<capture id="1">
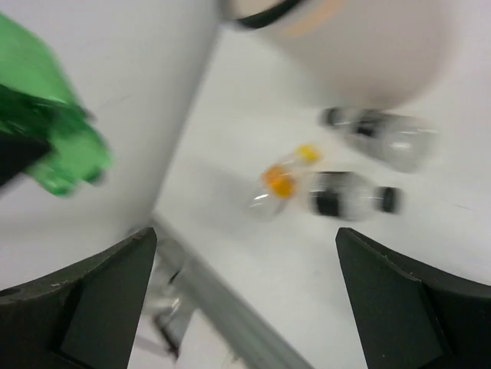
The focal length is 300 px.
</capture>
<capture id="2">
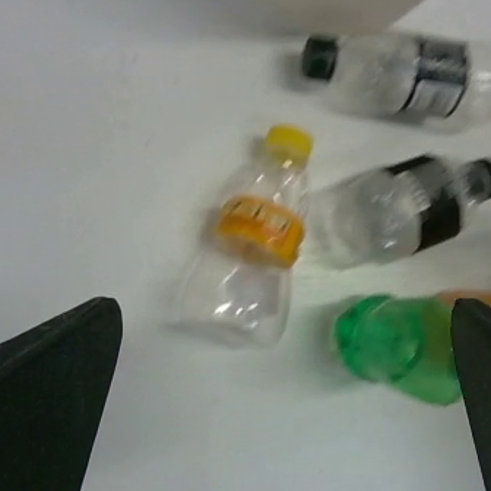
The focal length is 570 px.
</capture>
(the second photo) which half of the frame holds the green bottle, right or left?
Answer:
right
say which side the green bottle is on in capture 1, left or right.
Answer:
left
